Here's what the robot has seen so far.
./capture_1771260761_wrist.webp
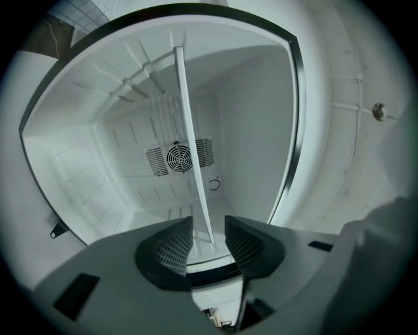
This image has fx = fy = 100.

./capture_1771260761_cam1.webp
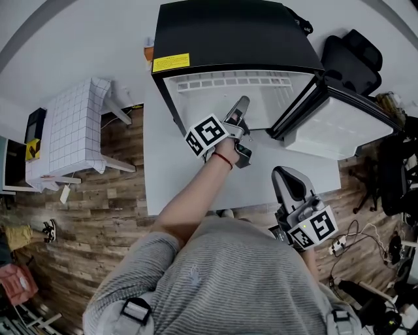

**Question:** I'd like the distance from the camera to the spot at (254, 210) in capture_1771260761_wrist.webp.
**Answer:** 20.2 centimeters.

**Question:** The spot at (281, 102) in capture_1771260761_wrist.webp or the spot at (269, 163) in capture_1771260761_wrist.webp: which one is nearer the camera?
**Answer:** The spot at (281, 102) in capture_1771260761_wrist.webp.

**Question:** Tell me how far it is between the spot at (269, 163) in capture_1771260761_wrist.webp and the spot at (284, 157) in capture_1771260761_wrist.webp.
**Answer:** 2.8 centimeters.

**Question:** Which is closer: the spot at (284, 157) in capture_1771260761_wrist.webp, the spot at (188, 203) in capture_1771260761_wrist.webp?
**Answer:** The spot at (284, 157) in capture_1771260761_wrist.webp.

